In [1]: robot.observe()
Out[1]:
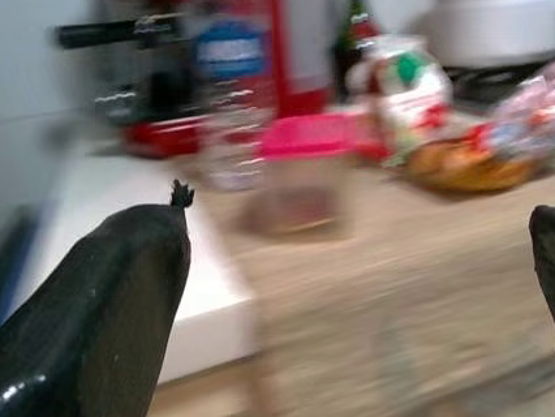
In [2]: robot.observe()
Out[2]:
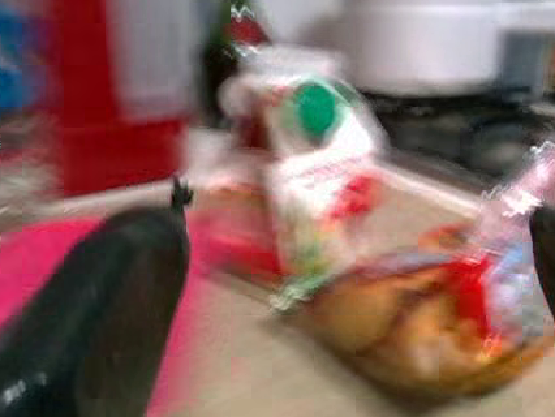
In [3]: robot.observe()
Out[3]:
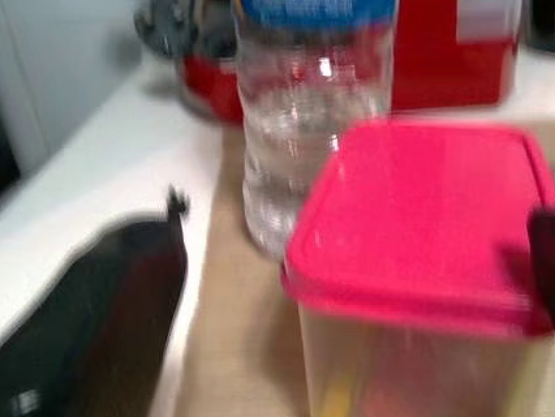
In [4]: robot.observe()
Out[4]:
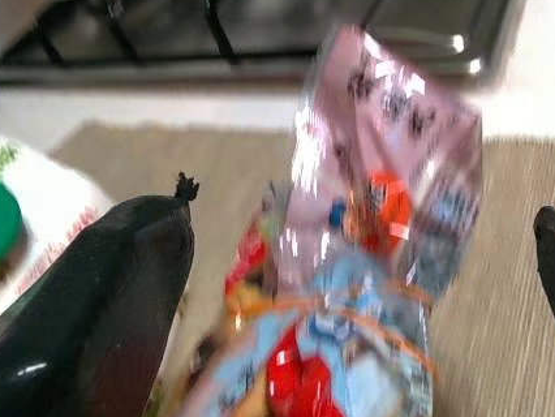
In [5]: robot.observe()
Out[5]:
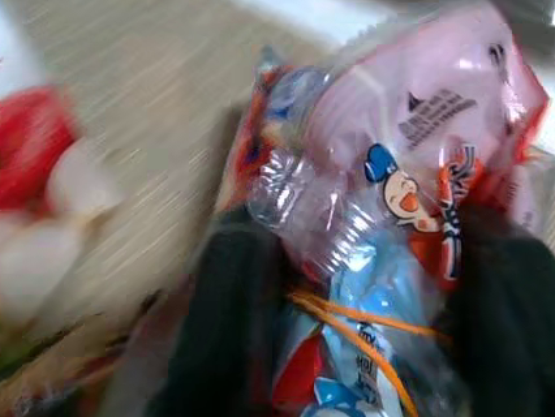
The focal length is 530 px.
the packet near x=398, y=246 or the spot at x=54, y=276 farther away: the spot at x=54, y=276
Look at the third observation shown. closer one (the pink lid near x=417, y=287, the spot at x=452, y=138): the pink lid near x=417, y=287
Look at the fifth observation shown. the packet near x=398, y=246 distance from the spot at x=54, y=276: 3.4 inches
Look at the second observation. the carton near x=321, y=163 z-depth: 10.5 inches
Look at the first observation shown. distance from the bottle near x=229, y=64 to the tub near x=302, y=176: 5.6 inches
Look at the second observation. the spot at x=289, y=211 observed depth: 9.9 inches
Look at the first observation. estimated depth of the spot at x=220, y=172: 18.5 inches
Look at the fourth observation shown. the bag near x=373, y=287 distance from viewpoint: 5.7 inches
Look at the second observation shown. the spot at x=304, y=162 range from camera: 10.3 inches
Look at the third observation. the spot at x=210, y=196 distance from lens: 11.4 inches
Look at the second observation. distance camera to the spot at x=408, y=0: 20.0 inches
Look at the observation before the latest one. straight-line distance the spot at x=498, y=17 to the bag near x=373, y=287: 7.5 inches
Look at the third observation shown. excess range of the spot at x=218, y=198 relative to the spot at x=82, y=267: 8.3 inches
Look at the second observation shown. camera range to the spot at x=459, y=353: 6.7 inches
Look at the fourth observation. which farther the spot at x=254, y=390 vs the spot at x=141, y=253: the spot at x=254, y=390
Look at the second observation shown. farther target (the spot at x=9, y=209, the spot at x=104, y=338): the spot at x=9, y=209
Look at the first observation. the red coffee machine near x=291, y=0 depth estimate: 23.7 inches
